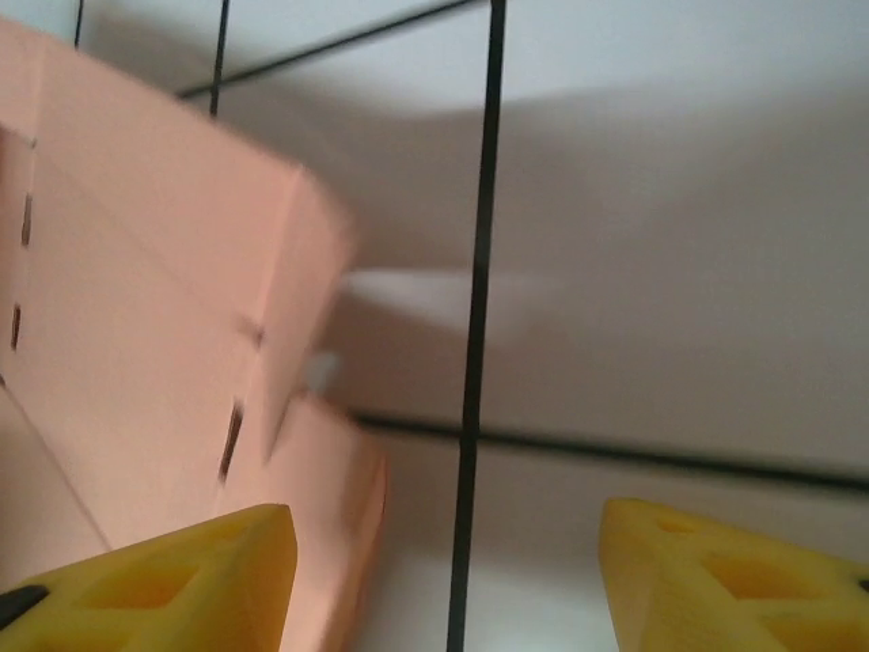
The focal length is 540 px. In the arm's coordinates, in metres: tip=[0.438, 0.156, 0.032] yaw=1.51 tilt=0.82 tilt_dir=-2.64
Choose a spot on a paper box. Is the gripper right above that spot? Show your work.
Paper box: pixel (173, 257)
Where the gripper would land: (490, 517)
Gap right in the picture ≈ -0.106 m
Gap up in the picture ≈ 0.075 m
Picture right, in the arm's axes = (cos(yaw), sin(yaw)) = (cos(1.51), sin(1.51)) = (0.061, 0.998)
Picture up, in the arm's axes = (-sin(yaw), cos(yaw)) = (-0.998, 0.061)
Move = gap right × picture right + gap up × picture up = -0.106 × (0.061, 0.998) + 0.075 × (-0.998, 0.061) = (-0.081, -0.101) m
New position = tip + move = (0.438, 0.156) + (-0.081, -0.101) = (0.357, 0.055) m
Length of the move = √((-0.081)² + (-0.101)²) = 0.129 m
Lined up (within 0.02 m)? 0.129 ≥ 0.02, so no
